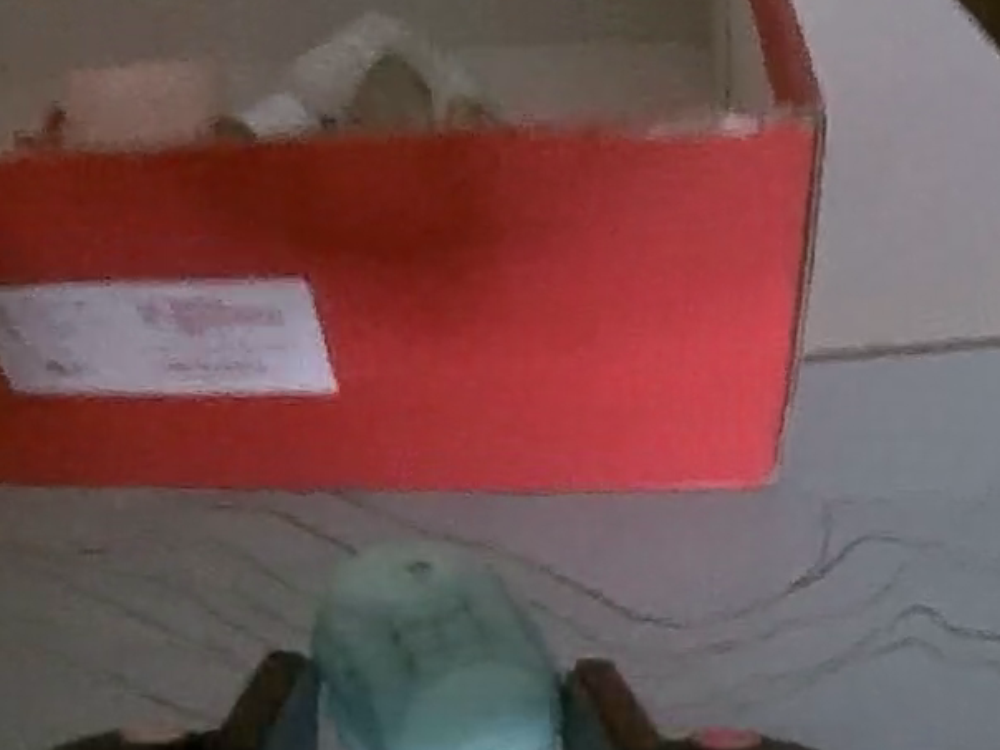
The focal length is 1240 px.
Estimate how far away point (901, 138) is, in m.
0.38
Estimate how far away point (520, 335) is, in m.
0.26
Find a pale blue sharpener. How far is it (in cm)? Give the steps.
Location: (434, 701)
Opposite edges: (344, 745), (520, 605)
Apparent span = sqrt((520 - 344)^2 + (745 - 605)^2) = 225 px
Physical span ≈ 2.7 cm
Depth = focal length * physical span / apparent span = 1240 * 2.7 / 225 = 14.9 cm
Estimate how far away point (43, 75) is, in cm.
46.1
